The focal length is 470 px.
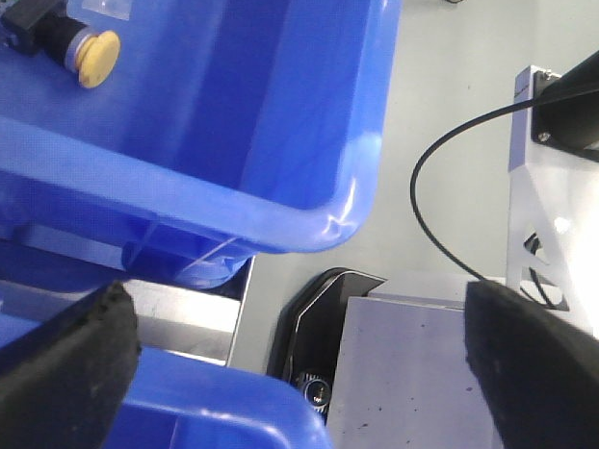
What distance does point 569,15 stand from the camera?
157.4 cm

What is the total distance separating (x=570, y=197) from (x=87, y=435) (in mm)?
468

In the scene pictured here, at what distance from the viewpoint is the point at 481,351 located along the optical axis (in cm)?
10.9

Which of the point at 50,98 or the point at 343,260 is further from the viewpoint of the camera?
the point at 343,260

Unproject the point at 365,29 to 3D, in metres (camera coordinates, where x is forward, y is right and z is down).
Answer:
(0.200, 0.028, -0.083)

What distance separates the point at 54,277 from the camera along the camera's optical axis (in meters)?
0.26

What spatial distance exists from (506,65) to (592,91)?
3.876 ft

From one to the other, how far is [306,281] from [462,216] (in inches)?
18.33

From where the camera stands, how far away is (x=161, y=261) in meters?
0.26

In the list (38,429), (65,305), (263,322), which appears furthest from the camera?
(263,322)

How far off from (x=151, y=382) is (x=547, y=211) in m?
0.41

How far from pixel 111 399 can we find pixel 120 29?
11.44 inches

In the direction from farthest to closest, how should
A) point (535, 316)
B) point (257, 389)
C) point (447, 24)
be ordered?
point (447, 24) → point (257, 389) → point (535, 316)

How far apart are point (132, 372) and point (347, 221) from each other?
0.292 feet

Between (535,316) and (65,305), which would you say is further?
(65,305)

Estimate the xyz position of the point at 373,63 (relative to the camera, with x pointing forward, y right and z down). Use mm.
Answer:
(193, 30, -66)

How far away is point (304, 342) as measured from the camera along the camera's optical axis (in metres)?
0.93

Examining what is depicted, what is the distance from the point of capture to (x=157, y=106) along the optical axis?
315 mm

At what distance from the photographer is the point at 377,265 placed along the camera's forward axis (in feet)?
3.76

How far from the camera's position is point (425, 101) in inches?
52.61

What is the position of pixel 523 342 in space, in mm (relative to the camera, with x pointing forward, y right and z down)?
(93, 43, 23)

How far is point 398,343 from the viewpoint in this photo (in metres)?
0.75

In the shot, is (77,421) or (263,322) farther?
(263,322)
